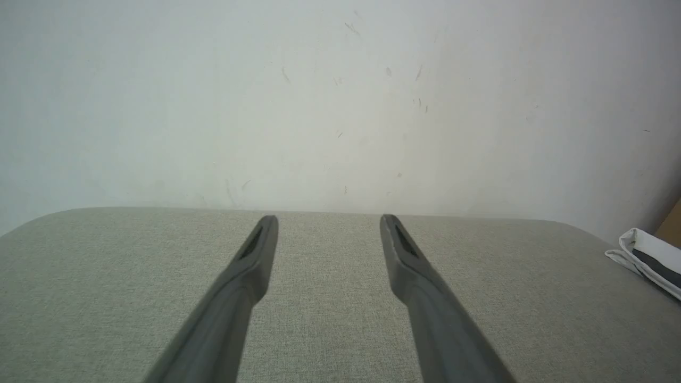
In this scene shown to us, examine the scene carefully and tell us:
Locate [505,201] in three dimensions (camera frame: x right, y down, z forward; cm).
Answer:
(45.0, 4.8, 69.9)

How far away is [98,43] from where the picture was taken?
1.461ft

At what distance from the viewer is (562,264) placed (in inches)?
15.69

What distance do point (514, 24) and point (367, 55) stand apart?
0.31 metres

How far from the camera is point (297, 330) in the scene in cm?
23.8

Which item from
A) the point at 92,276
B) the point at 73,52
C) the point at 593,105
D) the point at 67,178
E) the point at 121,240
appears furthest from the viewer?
the point at 593,105

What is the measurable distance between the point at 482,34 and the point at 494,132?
0.22 m

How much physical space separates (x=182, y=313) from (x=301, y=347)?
11.7 cm

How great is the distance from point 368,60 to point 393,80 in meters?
0.07

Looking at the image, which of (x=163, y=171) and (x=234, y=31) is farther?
(x=163, y=171)

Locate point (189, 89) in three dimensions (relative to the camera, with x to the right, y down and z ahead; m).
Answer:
(-0.279, -0.179, 0.495)

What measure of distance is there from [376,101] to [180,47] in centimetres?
37.9

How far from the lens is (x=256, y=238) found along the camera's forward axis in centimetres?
9.2

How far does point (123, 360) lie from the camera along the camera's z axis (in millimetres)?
200

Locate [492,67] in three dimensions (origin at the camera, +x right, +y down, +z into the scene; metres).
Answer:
(0.329, -0.247, 0.549)

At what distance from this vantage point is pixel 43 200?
0.54m

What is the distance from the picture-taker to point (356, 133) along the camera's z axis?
0.57 m

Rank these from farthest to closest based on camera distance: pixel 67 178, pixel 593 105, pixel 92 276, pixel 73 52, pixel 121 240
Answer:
pixel 593 105 > pixel 67 178 > pixel 73 52 > pixel 121 240 > pixel 92 276

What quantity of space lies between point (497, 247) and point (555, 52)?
463 millimetres

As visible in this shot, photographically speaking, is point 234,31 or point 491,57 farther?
point 491,57

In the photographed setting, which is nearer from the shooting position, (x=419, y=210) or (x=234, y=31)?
(x=234, y=31)

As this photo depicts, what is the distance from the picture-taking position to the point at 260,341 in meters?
0.23

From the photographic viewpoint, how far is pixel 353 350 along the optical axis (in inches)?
8.89
